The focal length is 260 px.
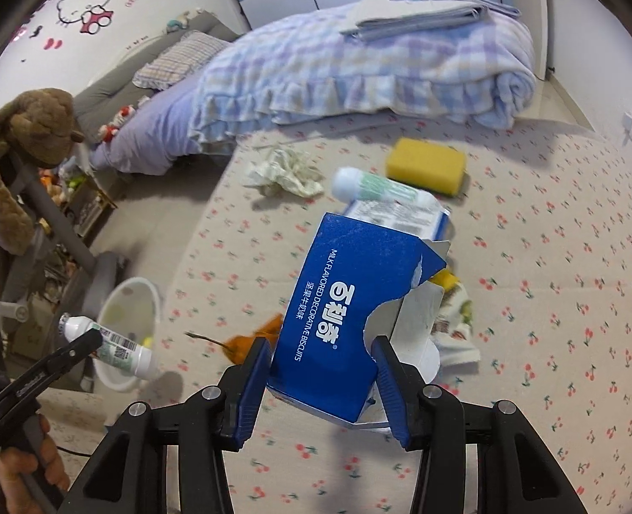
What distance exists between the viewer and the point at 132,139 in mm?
852

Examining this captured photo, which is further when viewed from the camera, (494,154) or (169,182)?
(169,182)

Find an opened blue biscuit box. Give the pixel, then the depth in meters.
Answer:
(342,317), 0.110 meters

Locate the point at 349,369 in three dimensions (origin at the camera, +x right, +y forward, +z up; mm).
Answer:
(14, 104, -48)

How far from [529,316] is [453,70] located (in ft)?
0.983

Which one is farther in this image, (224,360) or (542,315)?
(224,360)

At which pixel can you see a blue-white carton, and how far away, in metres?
[395,220], 0.205 metres

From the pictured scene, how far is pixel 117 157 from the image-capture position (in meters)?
0.984

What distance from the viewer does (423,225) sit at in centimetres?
19.2

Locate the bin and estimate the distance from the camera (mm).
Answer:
(144, 292), 376 mm

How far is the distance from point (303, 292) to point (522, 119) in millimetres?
482

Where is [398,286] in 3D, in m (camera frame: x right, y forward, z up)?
(0.035, 0.105, -0.012)

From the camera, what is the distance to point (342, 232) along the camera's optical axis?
117 millimetres

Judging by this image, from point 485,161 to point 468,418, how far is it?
33.0 cm

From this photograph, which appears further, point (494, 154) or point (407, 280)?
point (494, 154)

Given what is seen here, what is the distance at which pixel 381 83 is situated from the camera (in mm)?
285

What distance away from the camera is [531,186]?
0.774ft

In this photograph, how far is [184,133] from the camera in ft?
2.204

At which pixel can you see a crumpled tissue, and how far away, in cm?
(284, 171), 30.2 cm

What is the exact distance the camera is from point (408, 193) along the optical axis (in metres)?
0.228

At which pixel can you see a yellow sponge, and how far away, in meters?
(426, 165), 0.258 meters

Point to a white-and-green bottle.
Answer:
(375, 185)

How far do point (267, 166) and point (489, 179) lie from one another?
27.4 cm
